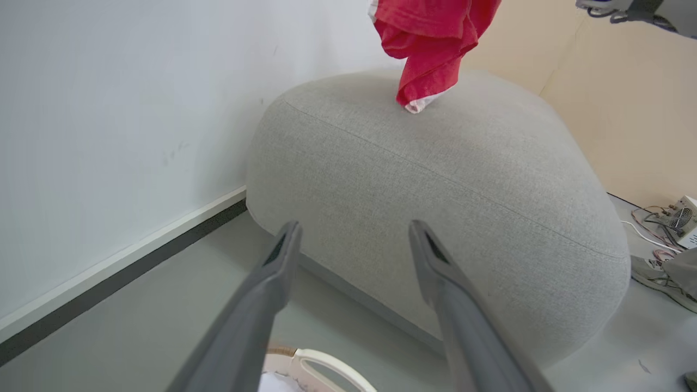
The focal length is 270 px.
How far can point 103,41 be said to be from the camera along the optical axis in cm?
27.1

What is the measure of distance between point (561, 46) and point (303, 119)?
1316 millimetres

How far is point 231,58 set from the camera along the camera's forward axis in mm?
423

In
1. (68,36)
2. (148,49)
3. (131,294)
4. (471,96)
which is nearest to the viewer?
(68,36)

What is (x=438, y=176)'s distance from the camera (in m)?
0.32

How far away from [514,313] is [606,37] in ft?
4.45

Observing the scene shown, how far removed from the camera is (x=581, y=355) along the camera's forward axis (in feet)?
1.82

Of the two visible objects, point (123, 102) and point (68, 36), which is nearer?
point (68, 36)

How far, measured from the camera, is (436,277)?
8.1 centimetres

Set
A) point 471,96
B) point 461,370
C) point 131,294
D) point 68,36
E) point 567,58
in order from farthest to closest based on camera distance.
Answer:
point 567,58 > point 471,96 > point 131,294 > point 68,36 > point 461,370

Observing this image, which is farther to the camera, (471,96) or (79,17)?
(471,96)

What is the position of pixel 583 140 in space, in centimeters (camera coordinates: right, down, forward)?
(109.5, -31.7, 120.5)

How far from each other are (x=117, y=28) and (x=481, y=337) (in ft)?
1.40

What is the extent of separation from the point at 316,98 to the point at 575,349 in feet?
1.58

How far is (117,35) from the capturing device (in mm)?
280

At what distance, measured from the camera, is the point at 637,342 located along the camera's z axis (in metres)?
0.60

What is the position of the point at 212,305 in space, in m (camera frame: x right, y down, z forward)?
(-0.234, 0.165, 0.448)

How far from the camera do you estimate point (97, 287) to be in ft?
1.27

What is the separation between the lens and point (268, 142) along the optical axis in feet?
1.29

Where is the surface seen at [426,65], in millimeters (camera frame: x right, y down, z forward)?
(100, -186, 343)

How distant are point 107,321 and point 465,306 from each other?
524 millimetres

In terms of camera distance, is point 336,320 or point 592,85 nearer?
point 336,320

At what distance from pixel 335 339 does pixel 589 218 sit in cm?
40.4
